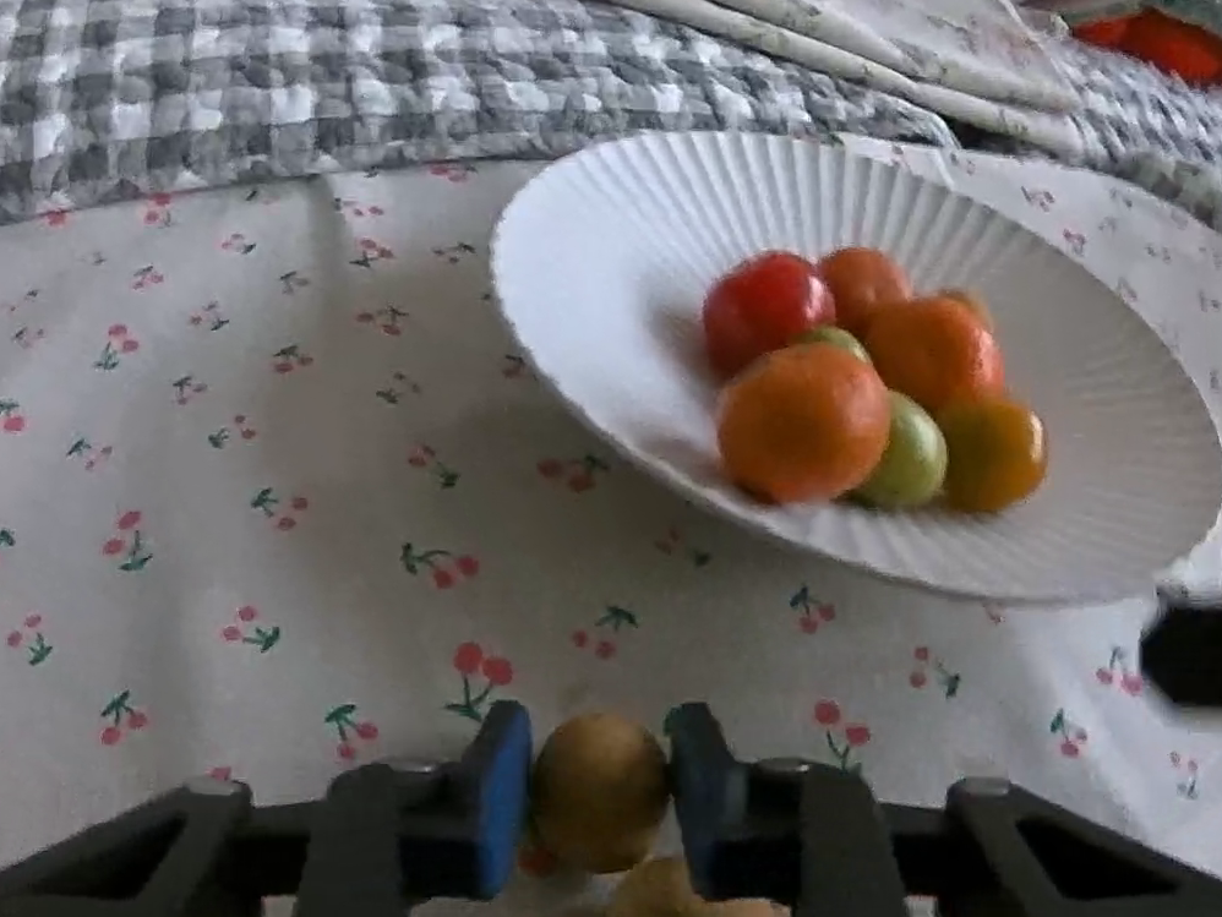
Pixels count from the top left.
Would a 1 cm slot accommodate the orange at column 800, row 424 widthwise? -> Nope
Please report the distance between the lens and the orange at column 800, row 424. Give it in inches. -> 6.6 in
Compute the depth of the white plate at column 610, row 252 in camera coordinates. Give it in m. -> 0.251 m
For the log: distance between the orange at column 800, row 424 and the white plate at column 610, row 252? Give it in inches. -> 4.2 in
